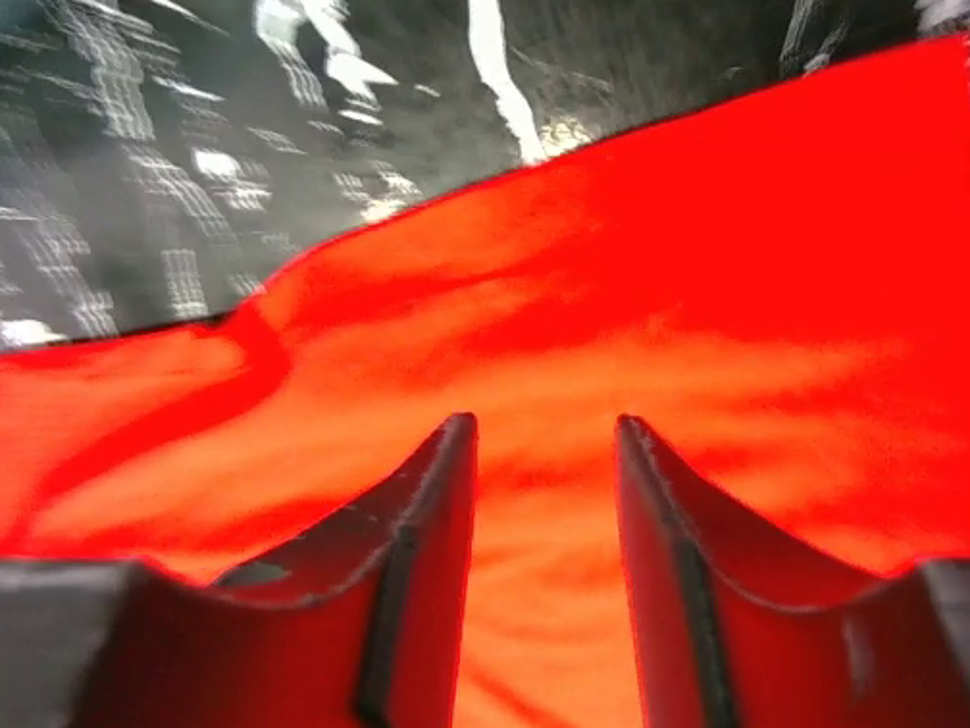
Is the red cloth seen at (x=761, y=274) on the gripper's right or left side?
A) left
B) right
B
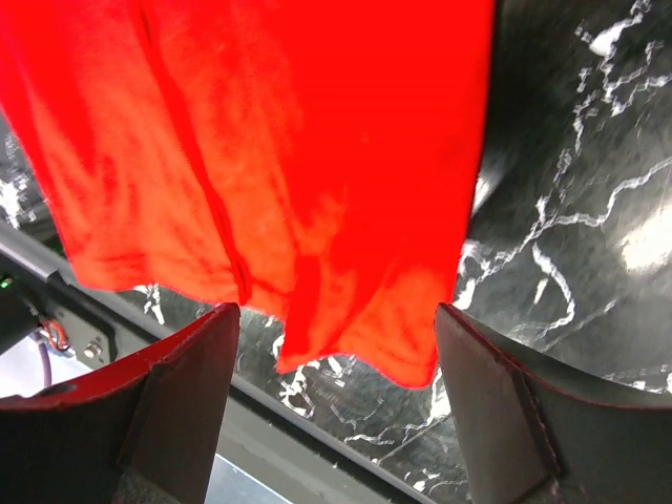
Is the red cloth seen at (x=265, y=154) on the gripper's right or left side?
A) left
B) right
A
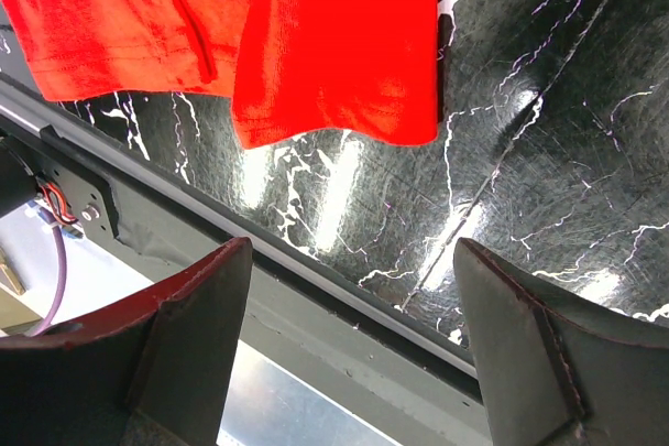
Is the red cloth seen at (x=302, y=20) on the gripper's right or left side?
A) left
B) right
A
